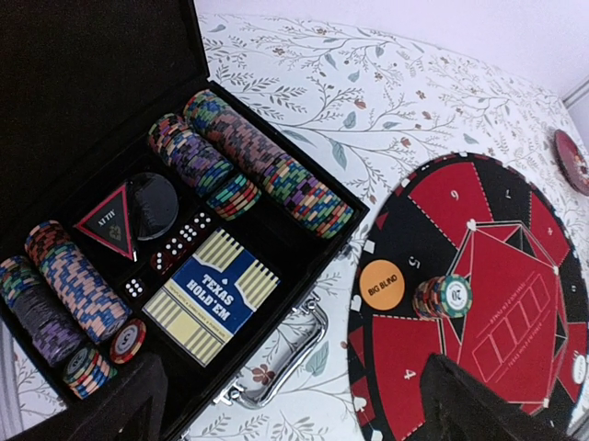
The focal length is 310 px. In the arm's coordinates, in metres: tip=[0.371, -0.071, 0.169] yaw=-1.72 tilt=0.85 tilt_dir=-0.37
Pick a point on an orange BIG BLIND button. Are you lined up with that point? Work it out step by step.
Orange BIG BLIND button: at (381, 277)
Where the gripper would land if it went straight down: (250, 351)
Error right in the image ~ 0.126 m
Error up in the image ~ 0.064 m
Image right, in the arm's axes = (cos(yaw), sin(yaw)) = (cos(-1.72), sin(-1.72)) = (-0.149, -0.989)
Image up, in the arm's axes = (-sin(yaw), cos(yaw)) = (0.989, -0.149)
Move = error right * image right + error up * image up = 0.126 * (-0.149, -0.989) + 0.064 * (0.989, -0.149) = (0.045, -0.134) m
New position = tip + move = (0.371, -0.071) + (0.045, -0.134) = (0.416, -0.205) m
Length of the move = sqrt(0.045**2 + (-0.134)**2) = 0.141 m
Lined up (within 0.02 m)? 0.141 >= 0.02, so no
